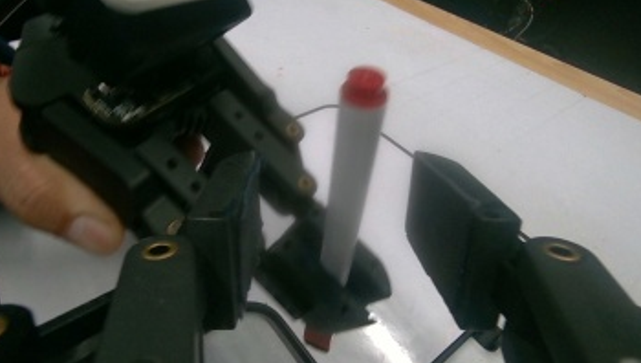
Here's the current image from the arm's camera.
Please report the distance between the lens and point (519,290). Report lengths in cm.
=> 6.9 cm.
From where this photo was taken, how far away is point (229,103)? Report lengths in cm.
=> 14.5 cm.
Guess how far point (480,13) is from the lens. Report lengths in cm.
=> 157.5 cm.
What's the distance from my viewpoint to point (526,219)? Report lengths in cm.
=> 27.7 cm.
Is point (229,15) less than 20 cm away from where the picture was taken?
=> Yes.
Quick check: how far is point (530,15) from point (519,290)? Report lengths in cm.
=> 187.7 cm.
